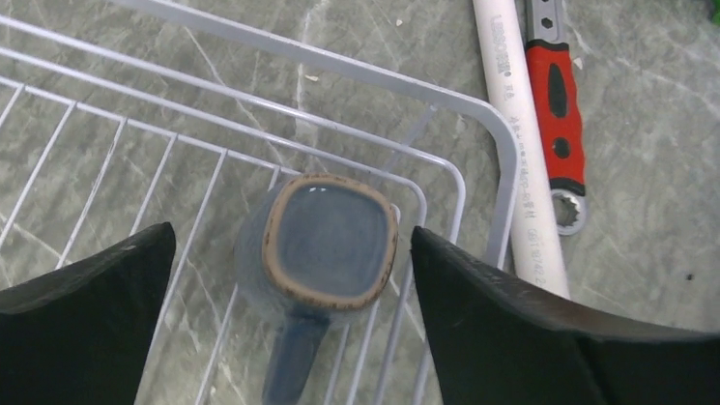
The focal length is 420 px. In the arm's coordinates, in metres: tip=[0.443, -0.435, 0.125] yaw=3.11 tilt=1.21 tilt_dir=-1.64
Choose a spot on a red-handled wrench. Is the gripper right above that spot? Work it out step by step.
Red-handled wrench: pixel (567, 159)
Spot straight below the gripper: (292, 235)
Offset right in the image ≈ 0.177 m
Offset up in the image ≈ 0.070 m
Image right, in the arm's axes = (cos(yaw), sin(yaw)) = (cos(3.11), sin(3.11)) = (-1.000, 0.032)
Image up, in the arm's axes = (-sin(yaw), cos(yaw)) = (-0.032, -1.000)
Move = offset right × image right + offset up × image up = 0.177 × (-1.000, 0.032) + 0.070 × (-0.032, -1.000) = (-0.179, -0.064) m
Target = tip + move = (0.443, -0.435) + (-0.179, -0.064) = (0.264, -0.499) m
Length of the move = √((-0.179)² + (-0.064)²) = 0.190 m
Lined up (within 0.02 m)? 0.190 ≥ 0.02, so no
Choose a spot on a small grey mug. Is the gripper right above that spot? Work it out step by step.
Small grey mug: pixel (314, 248)
Spot straight below the gripper: (292, 235)
Offset right in the image ≈ 0.006 m
Offset up in the image ≈ -0.008 m
Image right, in the arm's axes = (cos(yaw), sin(yaw)) = (cos(3.11), sin(3.11)) = (-1.000, 0.032)
Image up, in the arm's axes = (-sin(yaw), cos(yaw)) = (-0.032, -1.000)
Move = offset right × image right + offset up × image up = 0.006 × (-1.000, 0.032) + (-0.008) × (-0.032, -1.000) = (-0.006, 0.008) m
Target = tip + move = (0.443, -0.435) + (-0.006, 0.008) = (0.437, -0.427) m
Length of the move = √((-0.006)² + 0.008²) = 0.010 m
Lined up (within 0.02 m)? 0.010 < 0.02, so yes
